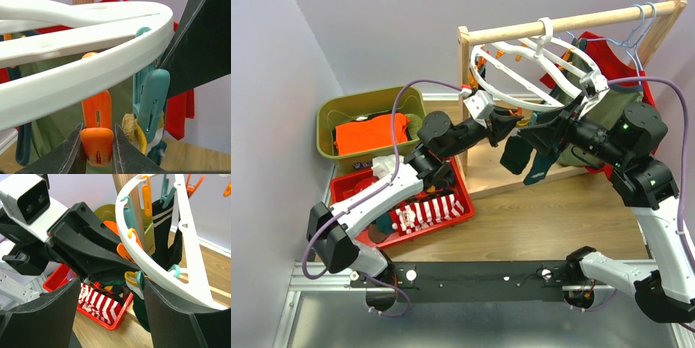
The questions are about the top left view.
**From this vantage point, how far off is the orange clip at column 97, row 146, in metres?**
It's 0.118 metres away.

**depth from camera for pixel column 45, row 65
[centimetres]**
Roughly 43.7 centimetres from the viewpoint.

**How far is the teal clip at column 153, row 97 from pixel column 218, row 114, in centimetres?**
Best guess: 61.7 centimetres.

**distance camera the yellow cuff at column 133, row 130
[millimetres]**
It's roughly 149 millimetres from the lens.

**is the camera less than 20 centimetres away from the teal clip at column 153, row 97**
Yes.

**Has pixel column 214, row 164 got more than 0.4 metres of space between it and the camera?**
Yes.

